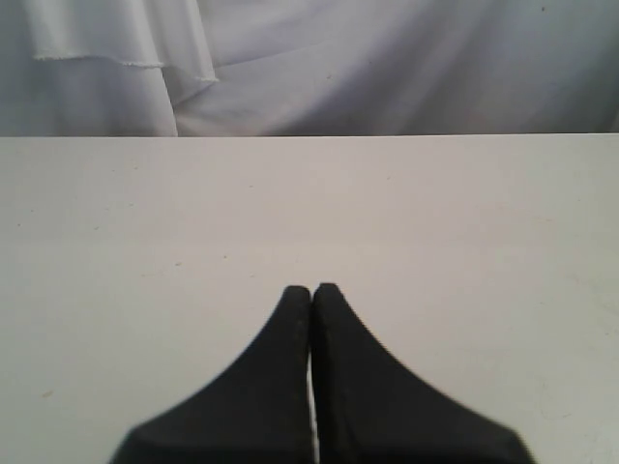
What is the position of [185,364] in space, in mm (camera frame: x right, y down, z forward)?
(-88, 111, 345)

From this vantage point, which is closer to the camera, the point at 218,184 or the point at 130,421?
the point at 130,421

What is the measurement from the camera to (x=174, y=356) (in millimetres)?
352

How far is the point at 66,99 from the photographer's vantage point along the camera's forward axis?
2.813 ft

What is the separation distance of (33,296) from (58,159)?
0.290 meters

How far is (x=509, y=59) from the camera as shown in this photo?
822 millimetres

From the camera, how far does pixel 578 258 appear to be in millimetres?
437

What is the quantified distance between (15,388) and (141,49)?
24.11 inches

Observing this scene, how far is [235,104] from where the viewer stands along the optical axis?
898mm

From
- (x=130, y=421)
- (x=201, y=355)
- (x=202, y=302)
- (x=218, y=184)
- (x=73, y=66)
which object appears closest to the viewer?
(x=130, y=421)

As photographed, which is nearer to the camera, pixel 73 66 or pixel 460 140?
pixel 460 140

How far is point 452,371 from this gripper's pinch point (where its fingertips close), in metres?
0.249

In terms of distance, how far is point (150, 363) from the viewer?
34.7cm

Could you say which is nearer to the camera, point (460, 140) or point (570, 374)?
point (570, 374)

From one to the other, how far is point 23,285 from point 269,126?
570 millimetres

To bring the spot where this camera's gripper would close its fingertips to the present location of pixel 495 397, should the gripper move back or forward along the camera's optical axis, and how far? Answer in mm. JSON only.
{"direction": "forward", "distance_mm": 197}

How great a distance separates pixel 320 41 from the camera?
82.4cm

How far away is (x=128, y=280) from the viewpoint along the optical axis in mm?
426

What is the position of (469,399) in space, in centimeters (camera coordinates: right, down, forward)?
(10.6, 12.4, 31.5)

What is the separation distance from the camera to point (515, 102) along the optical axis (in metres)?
0.862

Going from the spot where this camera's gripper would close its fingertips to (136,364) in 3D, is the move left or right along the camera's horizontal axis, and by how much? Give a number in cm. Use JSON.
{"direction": "left", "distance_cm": 12.5}

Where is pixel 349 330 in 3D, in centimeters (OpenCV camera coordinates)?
(0.8, 2.3, 9.2)

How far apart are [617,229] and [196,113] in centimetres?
71.2

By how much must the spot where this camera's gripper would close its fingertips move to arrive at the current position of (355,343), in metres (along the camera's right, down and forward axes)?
(0.007, -0.008, -0.033)

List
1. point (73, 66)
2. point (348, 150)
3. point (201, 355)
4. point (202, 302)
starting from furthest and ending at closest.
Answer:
point (73, 66) → point (348, 150) → point (202, 302) → point (201, 355)

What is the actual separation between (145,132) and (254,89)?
21.8cm

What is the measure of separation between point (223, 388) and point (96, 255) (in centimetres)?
43.3
